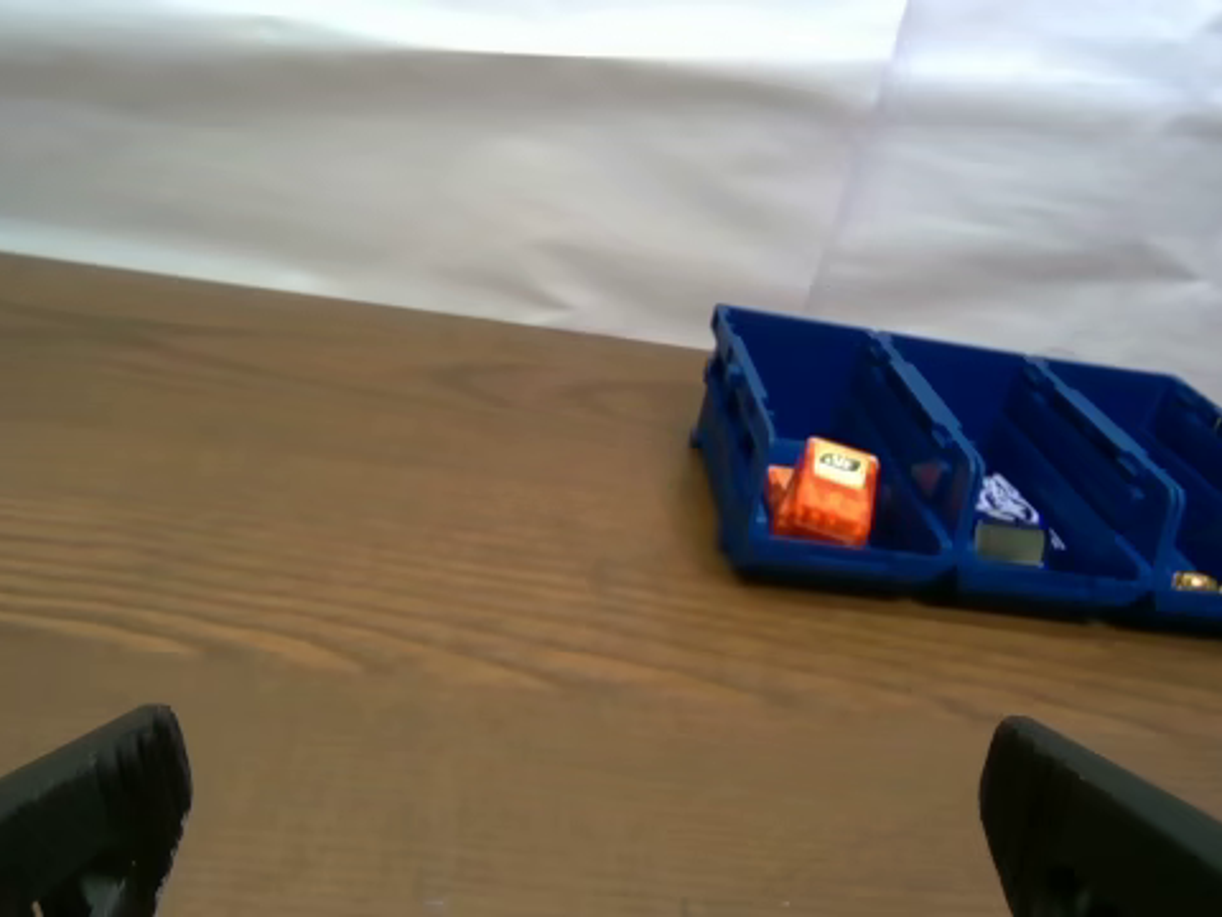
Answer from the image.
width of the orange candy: 4.0cm
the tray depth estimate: 47.5cm
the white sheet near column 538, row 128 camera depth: 53.5cm
